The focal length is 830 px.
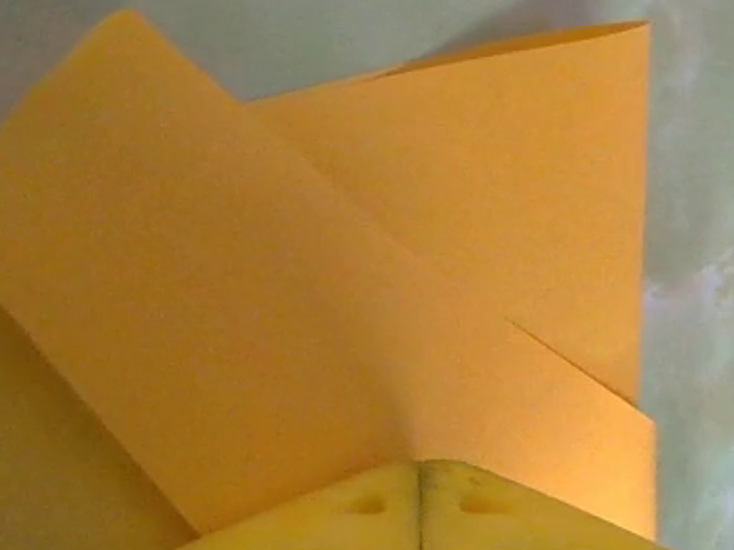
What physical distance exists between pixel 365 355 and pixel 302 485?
14 millimetres

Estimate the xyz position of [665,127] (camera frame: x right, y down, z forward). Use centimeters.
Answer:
(4.4, -2.2, 11.7)

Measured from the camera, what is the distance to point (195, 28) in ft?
0.218

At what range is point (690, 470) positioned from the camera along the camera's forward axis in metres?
0.149

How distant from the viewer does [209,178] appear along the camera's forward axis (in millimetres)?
69

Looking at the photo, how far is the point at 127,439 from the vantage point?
71 millimetres

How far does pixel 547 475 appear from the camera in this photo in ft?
0.366

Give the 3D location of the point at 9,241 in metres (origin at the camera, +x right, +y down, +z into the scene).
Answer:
(-0.025, -0.003, 0.060)

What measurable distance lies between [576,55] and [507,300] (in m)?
0.030

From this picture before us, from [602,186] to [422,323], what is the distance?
0.033m

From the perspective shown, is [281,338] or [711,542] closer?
[281,338]

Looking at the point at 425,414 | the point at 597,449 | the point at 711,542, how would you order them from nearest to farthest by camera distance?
the point at 425,414
the point at 597,449
the point at 711,542

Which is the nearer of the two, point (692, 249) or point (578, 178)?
point (578, 178)

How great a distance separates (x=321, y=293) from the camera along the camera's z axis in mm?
80

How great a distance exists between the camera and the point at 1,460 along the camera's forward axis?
2.56 inches

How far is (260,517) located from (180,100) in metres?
0.039

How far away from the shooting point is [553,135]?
96mm

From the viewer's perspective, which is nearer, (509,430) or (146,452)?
(146,452)

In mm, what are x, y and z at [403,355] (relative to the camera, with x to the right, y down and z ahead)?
(4, 8, 89)

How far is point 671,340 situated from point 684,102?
0.039 meters

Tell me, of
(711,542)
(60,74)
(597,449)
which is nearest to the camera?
(60,74)

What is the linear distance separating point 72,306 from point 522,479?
0.065 meters

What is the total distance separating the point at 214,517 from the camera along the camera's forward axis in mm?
78
